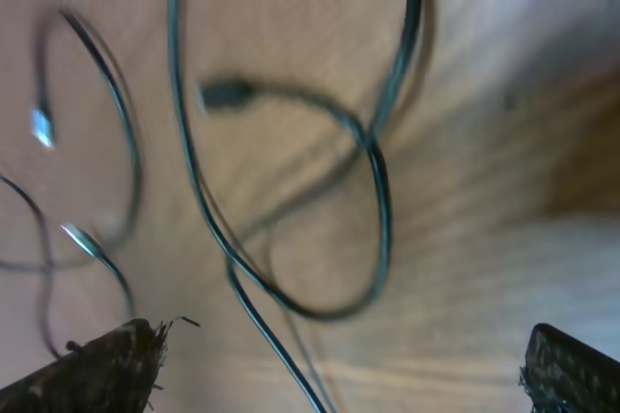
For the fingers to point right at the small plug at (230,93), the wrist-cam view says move up.
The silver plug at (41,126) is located 38.1 centimeters from the end effector's fingertips.
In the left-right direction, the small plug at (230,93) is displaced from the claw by 5.9 centimeters left.
